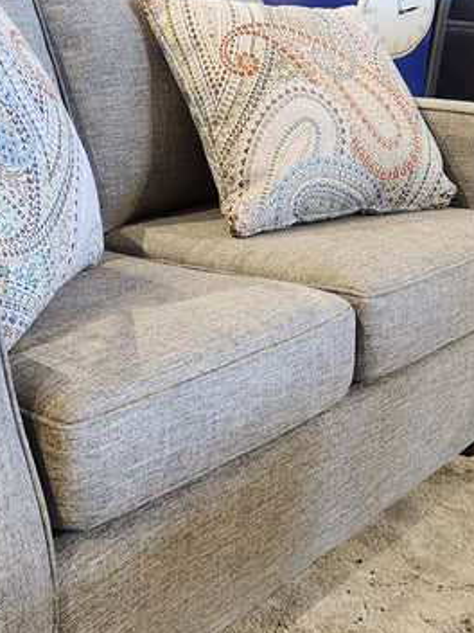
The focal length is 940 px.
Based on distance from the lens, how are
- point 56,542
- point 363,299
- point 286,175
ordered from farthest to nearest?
1. point 286,175
2. point 363,299
3. point 56,542

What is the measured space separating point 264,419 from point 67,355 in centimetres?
26

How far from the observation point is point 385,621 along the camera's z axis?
1.38 m

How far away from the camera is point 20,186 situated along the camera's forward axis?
1.08 m

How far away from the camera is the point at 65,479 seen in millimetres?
900

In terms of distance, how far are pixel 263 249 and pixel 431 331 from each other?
11.3 inches

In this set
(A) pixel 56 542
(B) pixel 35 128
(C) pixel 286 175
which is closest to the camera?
(A) pixel 56 542

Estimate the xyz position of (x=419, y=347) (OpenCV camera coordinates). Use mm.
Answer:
(271, 48, 1447)

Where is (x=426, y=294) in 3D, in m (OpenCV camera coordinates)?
(0.28, -0.03, 1.44)

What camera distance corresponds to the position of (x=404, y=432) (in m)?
1.51

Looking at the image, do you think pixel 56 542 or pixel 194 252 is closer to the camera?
pixel 56 542

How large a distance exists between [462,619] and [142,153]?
918 mm

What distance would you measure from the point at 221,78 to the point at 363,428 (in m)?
0.63

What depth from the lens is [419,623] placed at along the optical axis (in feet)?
4.52

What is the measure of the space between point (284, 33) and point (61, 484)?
1.02m

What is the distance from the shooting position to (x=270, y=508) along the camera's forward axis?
122cm

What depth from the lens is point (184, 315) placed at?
1.17 m

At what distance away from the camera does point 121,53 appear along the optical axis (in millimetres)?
1612

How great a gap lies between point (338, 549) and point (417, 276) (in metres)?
0.47

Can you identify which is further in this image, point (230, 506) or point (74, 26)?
point (74, 26)

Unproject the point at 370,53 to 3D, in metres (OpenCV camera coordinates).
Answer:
(0.24, -0.48, 1.78)

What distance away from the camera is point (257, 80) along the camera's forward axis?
1583 mm

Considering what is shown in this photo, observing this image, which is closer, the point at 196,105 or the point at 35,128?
the point at 35,128
